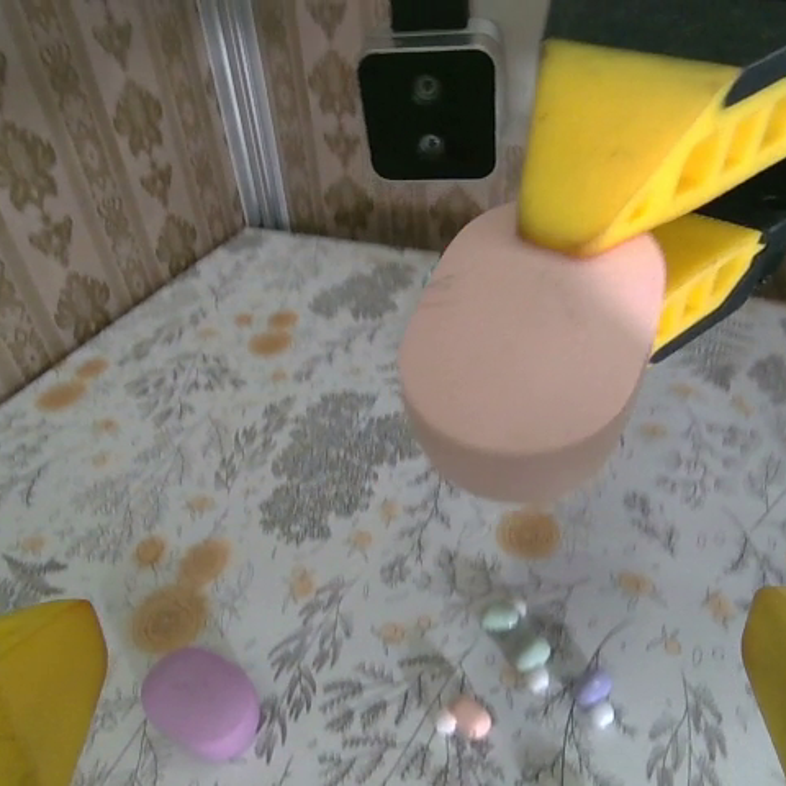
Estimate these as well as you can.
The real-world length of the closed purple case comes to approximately 6.1 cm.
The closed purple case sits 30.0 cm from the camera.
